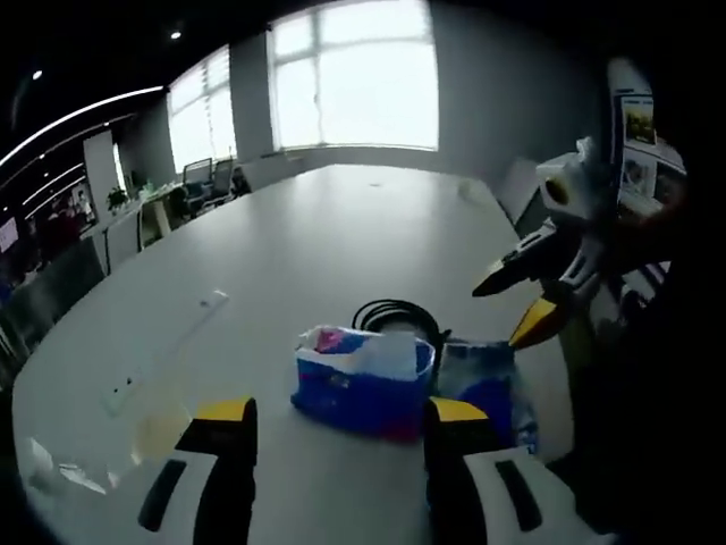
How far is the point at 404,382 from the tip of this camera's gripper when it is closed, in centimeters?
8.9

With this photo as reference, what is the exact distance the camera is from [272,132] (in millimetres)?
2265

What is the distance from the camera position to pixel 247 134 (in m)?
2.38

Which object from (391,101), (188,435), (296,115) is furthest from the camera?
(296,115)

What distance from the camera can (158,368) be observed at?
0.27m

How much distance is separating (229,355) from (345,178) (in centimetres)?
113.2

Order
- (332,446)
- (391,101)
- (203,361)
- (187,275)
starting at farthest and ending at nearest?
(391,101) → (187,275) → (203,361) → (332,446)

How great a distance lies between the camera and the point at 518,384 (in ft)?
0.76

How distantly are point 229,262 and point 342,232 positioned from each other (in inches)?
11.24

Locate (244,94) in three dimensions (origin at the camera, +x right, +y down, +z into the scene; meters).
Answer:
(-1.328, -2.391, 2.045)

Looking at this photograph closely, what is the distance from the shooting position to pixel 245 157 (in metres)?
2.60

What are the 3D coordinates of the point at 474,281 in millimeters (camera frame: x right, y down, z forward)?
(233, -13, 414)

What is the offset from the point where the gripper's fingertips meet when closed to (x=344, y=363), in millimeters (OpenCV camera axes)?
(-4, 19, 90)

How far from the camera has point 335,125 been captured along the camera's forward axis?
206.3 centimetres

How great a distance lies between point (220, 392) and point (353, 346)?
179 mm

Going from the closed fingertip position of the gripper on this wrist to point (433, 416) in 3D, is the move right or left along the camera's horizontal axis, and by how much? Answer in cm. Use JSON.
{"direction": "right", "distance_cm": 3.8}

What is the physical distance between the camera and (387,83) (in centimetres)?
160.3

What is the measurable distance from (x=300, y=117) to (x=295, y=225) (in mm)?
2285

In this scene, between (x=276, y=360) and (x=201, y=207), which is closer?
(x=276, y=360)

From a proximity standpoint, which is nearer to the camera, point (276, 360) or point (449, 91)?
point (276, 360)

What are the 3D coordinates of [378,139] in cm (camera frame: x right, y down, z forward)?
(25.7, -142.7, 199.2)

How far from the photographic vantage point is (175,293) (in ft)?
1.39

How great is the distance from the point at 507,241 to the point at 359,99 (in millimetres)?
2125

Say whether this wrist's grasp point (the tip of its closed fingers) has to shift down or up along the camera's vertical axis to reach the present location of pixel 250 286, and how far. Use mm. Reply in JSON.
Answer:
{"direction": "up", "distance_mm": 52}

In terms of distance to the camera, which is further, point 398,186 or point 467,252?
point 398,186

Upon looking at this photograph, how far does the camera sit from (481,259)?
476 millimetres

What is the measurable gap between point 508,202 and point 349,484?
46.23 inches
